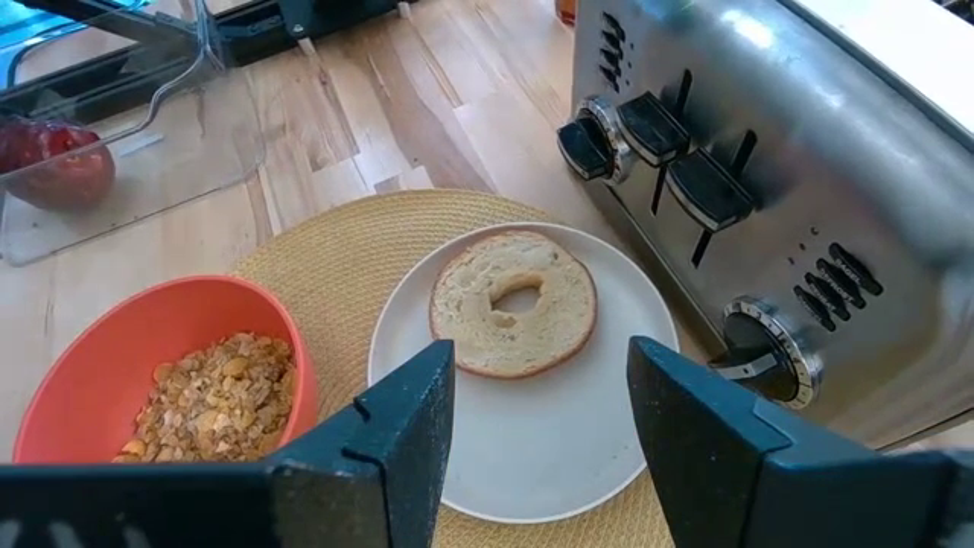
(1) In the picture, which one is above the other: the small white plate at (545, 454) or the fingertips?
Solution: the fingertips
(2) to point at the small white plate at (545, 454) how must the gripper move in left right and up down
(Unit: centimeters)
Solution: 1.6 cm right and 13.7 cm down
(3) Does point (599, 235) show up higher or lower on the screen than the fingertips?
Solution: higher
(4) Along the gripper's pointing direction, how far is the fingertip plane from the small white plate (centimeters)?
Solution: 13.0 cm
